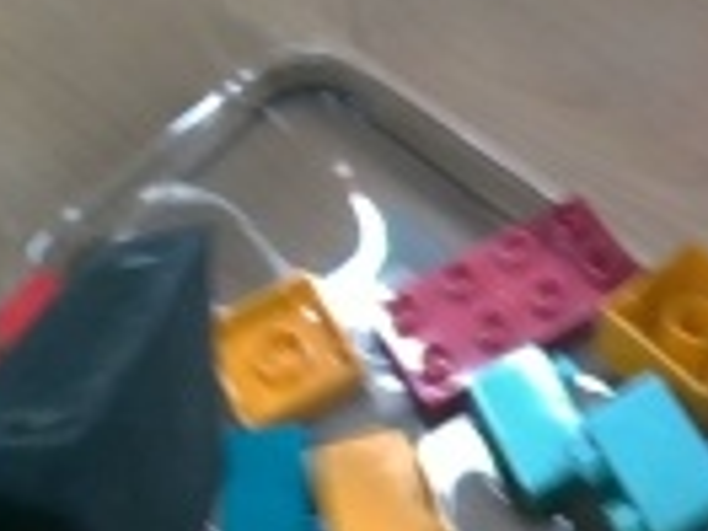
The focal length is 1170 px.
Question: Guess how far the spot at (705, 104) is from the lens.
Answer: Close to 23.9 centimeters.

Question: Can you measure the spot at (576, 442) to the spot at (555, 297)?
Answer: That's roughly 4.1 centimeters.

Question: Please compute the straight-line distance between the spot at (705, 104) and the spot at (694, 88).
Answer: Close to 0.4 centimeters.

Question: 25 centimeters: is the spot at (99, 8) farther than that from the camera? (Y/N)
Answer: Y

